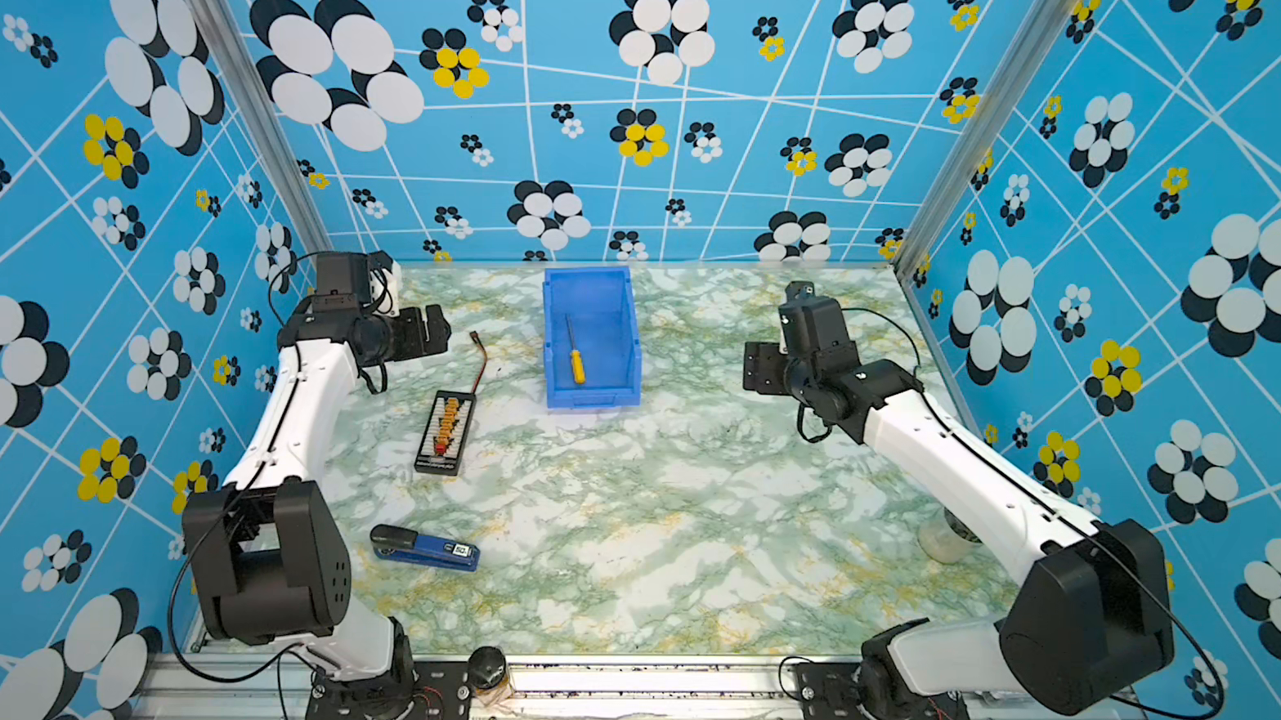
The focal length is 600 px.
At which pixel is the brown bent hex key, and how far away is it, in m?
(472, 333), 1.115 m
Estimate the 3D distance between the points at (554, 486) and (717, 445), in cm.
27.0
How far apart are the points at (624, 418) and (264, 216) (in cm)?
71.4
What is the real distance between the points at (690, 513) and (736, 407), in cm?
20.9
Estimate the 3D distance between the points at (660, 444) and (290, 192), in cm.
79.2
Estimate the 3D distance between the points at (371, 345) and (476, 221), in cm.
57.7
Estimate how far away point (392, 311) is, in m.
0.771
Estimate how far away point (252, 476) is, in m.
0.459
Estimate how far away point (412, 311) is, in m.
0.782
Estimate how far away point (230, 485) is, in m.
0.455
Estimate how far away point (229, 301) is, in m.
0.944
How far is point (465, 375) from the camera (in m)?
1.062
